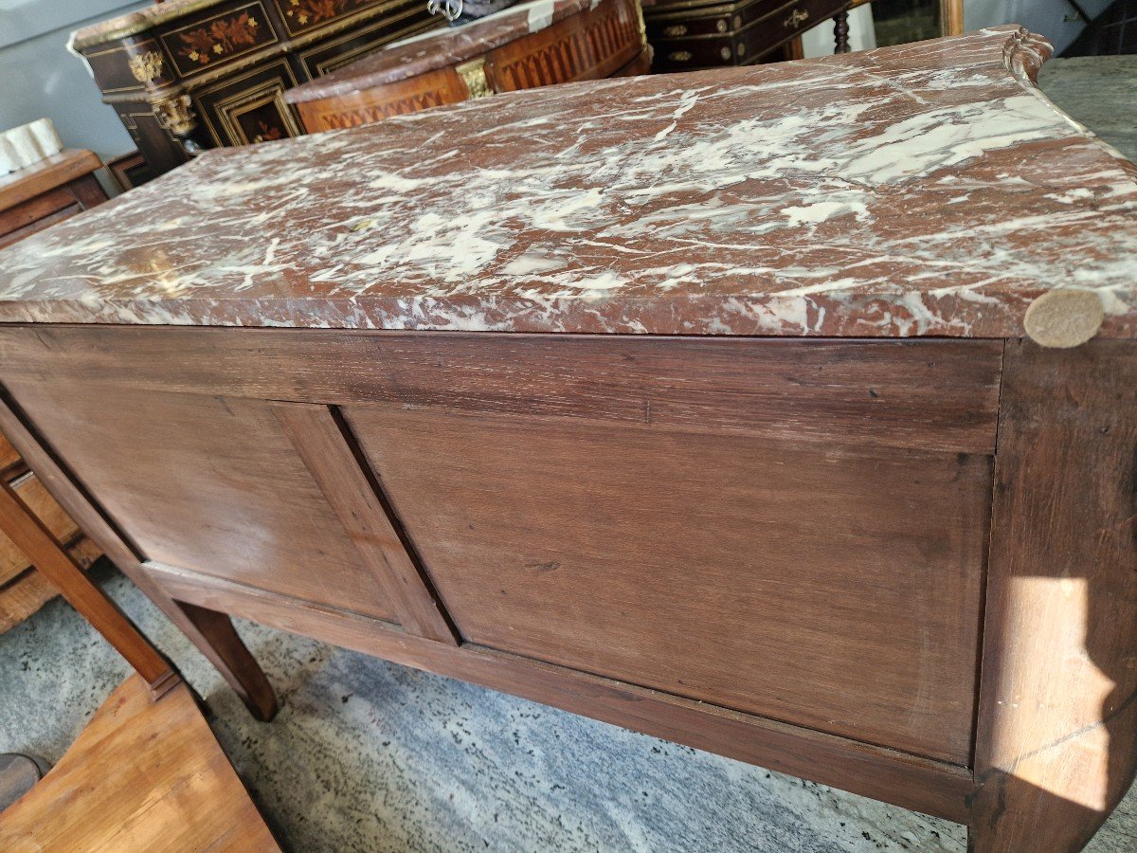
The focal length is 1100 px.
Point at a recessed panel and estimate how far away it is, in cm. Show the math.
Pixel: (706, 561)
Opposite edges: (383, 483), (974, 625)
Size in pixels = sqrt((974 - 383)^2 + (625 - 483)^2) = 608 px
True size: about 51.6 cm
Distance from the camera = focal length * true size / size in pixels = 1100 * 51.6 / 608 = 93.4 cm
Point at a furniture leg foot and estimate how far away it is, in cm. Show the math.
Pixel: (227, 655)
Opposite edges: (171, 599), (275, 715)
Size in pixels = sqrt((275 - 171)^2 + (715 - 599)^2) = 156 px
True size: about 23.3 cm
Distance from the camera = focal length * true size / size in pixels = 1100 * 23.3 / 156 = 164.3 cm
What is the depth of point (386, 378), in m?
0.945
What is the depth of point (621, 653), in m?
1.060
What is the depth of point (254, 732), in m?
1.742
